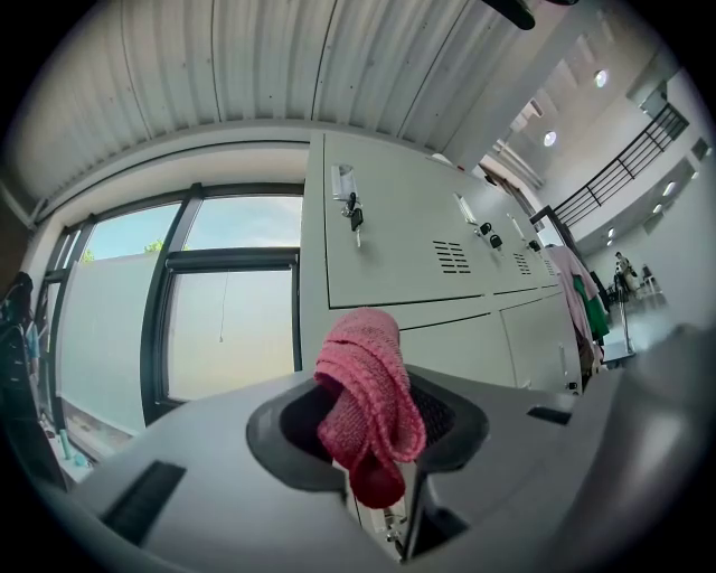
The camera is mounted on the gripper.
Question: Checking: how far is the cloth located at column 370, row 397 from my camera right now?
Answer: About 61 mm.

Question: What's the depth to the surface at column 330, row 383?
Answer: About 72 mm.

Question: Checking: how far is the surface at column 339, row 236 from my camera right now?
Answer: About 217 mm.

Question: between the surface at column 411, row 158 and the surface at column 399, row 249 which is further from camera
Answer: The surface at column 411, row 158.

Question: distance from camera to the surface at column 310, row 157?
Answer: About 272 mm.

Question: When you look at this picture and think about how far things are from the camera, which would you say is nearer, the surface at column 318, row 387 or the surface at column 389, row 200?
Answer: The surface at column 318, row 387.

